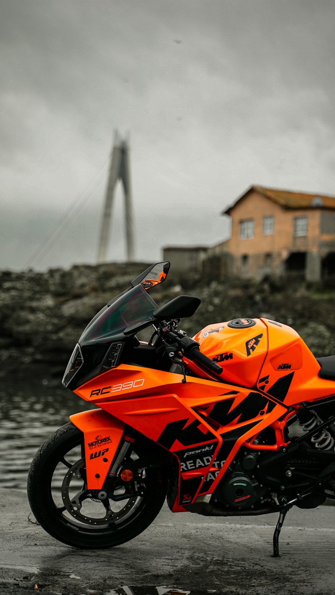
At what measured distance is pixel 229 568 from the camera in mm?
3242

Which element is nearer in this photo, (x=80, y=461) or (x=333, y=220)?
(x=80, y=461)

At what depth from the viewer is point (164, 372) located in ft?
11.1

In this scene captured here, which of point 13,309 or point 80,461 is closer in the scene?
point 80,461

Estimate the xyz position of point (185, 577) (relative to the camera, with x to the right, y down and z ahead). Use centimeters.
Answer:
(10, 153, 310)

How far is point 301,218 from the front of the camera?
4347 centimetres

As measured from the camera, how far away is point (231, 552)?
11.6 ft

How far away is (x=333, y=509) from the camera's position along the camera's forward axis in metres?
4.93

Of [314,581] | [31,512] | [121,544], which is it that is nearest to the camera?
[314,581]

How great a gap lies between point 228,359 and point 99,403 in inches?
31.6

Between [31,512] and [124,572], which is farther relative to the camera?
[31,512]

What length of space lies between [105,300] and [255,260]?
1248cm

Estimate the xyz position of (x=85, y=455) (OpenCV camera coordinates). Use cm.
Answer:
(-49, 95, 339)

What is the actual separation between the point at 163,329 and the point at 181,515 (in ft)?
6.64

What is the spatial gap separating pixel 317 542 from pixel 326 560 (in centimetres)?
40

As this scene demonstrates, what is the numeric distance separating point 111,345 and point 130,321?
0.18 metres

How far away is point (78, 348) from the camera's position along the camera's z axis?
3.38m

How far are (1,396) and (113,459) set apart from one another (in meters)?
19.6

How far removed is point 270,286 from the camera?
42.6m

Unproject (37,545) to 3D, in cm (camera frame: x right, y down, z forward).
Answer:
(-81, 154, 352)

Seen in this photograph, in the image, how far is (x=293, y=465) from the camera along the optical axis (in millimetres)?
3486

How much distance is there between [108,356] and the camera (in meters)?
3.31

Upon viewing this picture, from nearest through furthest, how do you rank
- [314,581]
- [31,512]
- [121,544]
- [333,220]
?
[314,581] < [121,544] < [31,512] < [333,220]
